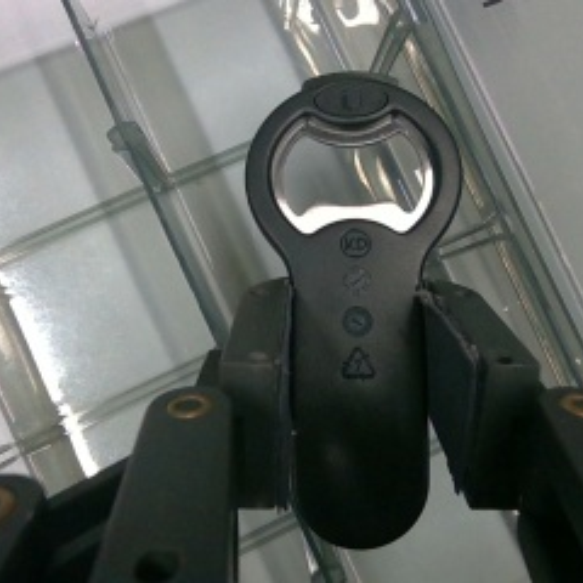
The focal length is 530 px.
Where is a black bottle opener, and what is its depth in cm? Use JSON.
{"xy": [353, 258], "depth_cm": 9.0}
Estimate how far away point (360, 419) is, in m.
0.087
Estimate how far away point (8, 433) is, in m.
0.137
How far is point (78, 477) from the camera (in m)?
0.137
